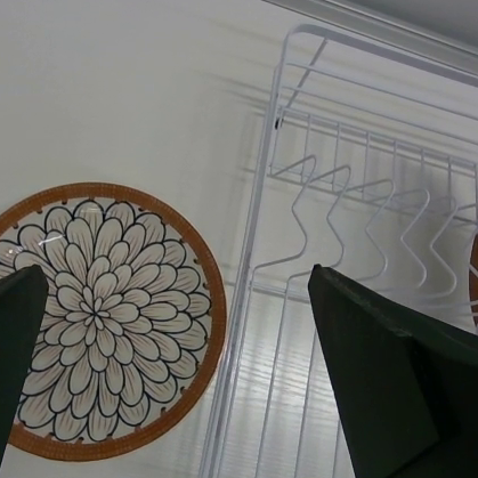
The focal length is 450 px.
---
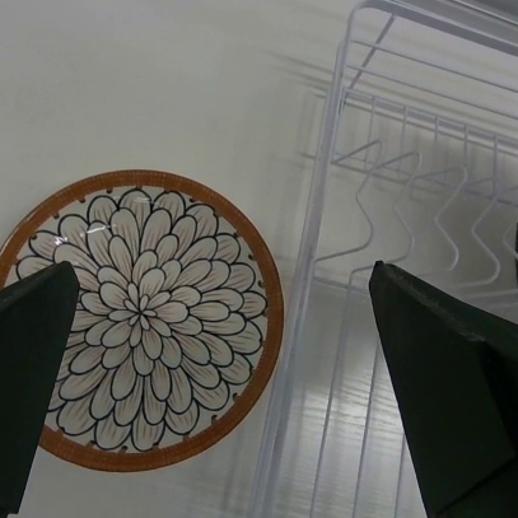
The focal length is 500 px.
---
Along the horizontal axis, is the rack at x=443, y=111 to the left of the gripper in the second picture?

No.

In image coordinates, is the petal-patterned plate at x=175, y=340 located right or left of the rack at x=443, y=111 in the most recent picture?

Left.

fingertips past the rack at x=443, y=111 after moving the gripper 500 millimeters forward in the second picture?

Yes.

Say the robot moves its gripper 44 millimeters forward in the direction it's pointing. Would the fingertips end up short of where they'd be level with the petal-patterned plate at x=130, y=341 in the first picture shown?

Yes.

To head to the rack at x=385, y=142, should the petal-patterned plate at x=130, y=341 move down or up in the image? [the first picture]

Up.

